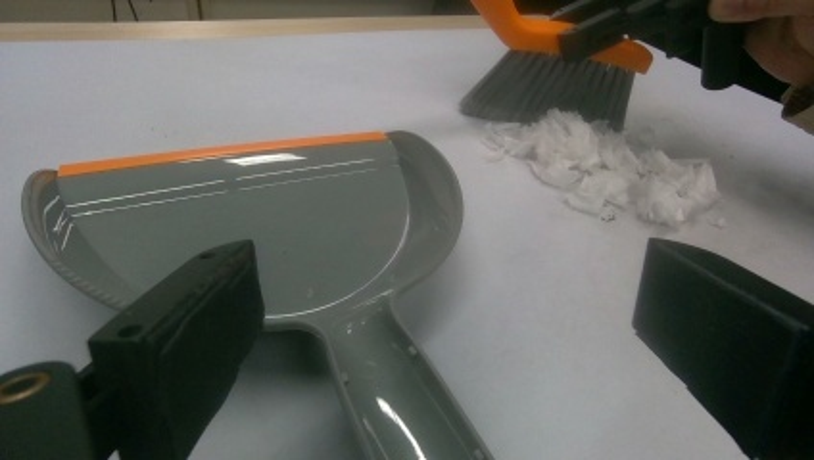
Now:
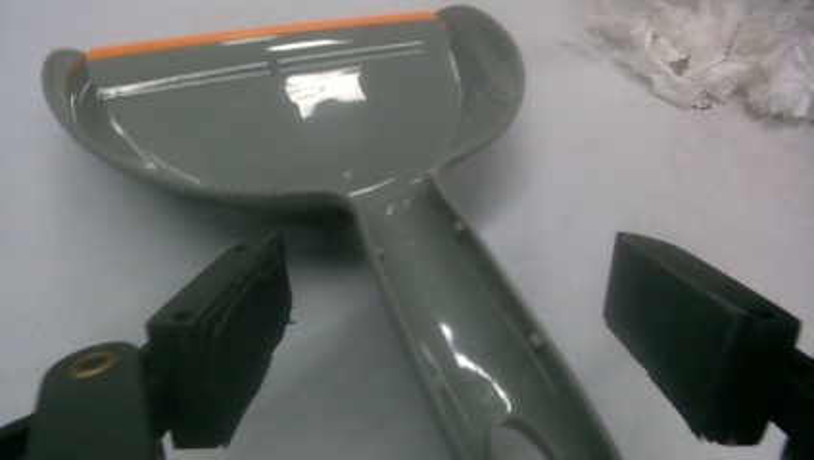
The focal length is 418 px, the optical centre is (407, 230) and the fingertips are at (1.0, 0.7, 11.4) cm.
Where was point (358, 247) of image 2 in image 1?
[321, 362]
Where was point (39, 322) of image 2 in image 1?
out of view
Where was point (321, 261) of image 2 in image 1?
[286, 375]
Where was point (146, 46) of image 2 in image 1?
[115, 163]
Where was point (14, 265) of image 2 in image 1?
out of view
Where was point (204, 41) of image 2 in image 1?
[170, 158]
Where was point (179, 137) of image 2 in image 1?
[144, 254]
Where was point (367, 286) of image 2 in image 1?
[329, 399]
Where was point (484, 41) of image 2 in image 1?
[429, 161]
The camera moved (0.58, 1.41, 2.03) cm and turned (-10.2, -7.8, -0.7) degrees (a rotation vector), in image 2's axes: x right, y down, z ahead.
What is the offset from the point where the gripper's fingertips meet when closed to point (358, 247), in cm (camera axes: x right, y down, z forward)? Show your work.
Match in image 1: (321, 362)
Lens distortion: small
Without the rotation = (321, 362) rotated by (10.2, 7.8, 0.7) degrees = (380, 281)
Parallax in y = 281 - 247 = 34 px
Pixels from centre = 281 - 230 = 51 px
Depth = (focal length * move down - pixels from centre * move ahead) / parallax = (418 * 1.41 - 51 * 2.03) / 34 = (589.38 - 103.53) / 34 = 485.85 / 34 = 14.3 cm
Right of the camera = (x - centre x) * depth / focal length = (358 - 407) * 14.3 / 418 = -1.7 cm
Down from the camera = (y - centre y) * depth / focal length = (247 - 230) * 14.3 / 418 = 0.6 cm
Offset = (right, down, depth) - fingertips = (-1.7, 0.6, 14.3) - (1.0, 0.7, 11.4) = (-2.7, -0.1, 2.9) cm
Between the fingers? no
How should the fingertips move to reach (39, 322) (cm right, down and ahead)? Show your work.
Match in image 1: out of view, so can't triangulate
Estimated depth: about 12.0 cm
Right of the camera = (x - centre x) * depth / focal length = (39 - 407) * 12.0 / 418 = -10.6 cm
Down from the camera = (y - centre y) * depth / focal length = (322 - 230) * 12.0 / 418 = 2.6 cm
Offset = (right, down, depth) - fingertips = (-10.6, 2.6, 12.0) - (1.0, 0.7, 11.4) = (-11.6, 1.9, 0.6) cm
Between the fingers? no
